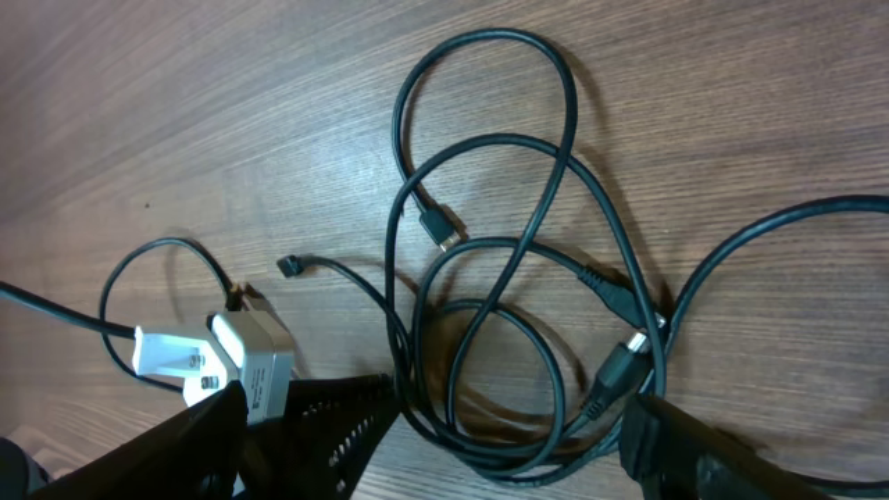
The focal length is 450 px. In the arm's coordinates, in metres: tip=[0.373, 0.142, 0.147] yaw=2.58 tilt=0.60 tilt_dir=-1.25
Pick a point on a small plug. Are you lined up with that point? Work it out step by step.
Small plug: at (436, 222)
Spot straight below the gripper: (582, 300)
Gap right in the picture ≈ -0.082 m
Gap up in the picture ≈ 0.039 m
Picture right, in the arm's axes = (cos(yaw), sin(yaw)) = (cos(2.58), sin(2.58)) = (-0.846, 0.533)
Picture up, in the arm's axes = (-sin(yaw), cos(yaw)) = (-0.533, -0.846)
Move = gap right · picture right + gap up · picture up = -0.082 · (-0.846, 0.533) + 0.039 · (-0.533, -0.846) = (0.049, -0.077) m
New position = tip + move = (0.373, 0.142) + (0.049, -0.077) = (0.422, 0.065) m
Length of the move = √(0.049² + (-0.077)²) = 0.091 m
Lined up (within 0.02 m)? 0.091 ≥ 0.02, so no
